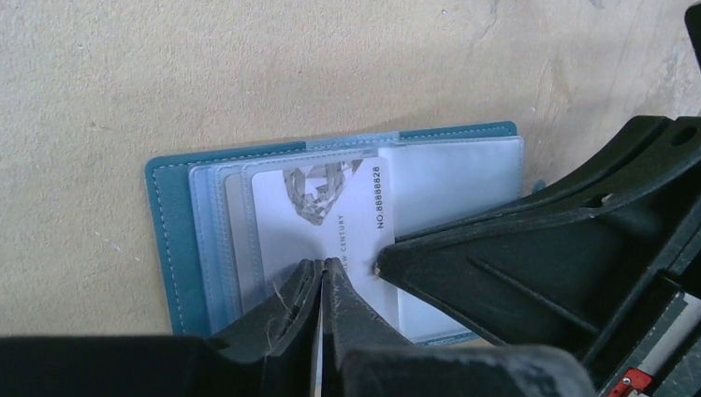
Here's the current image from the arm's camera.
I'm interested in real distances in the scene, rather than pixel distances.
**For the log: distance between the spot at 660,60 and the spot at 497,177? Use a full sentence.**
As the crow flies, the spot at 660,60 to the spot at 497,177 is 20.7 centimeters.

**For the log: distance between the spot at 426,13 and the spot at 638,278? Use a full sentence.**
As the crow flies, the spot at 426,13 to the spot at 638,278 is 13.4 centimeters.

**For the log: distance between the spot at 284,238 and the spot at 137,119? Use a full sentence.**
As the crow flies, the spot at 284,238 to the spot at 137,119 is 6.3 centimeters.

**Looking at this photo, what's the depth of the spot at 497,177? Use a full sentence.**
The spot at 497,177 has a depth from the camera of 18.2 centimeters.

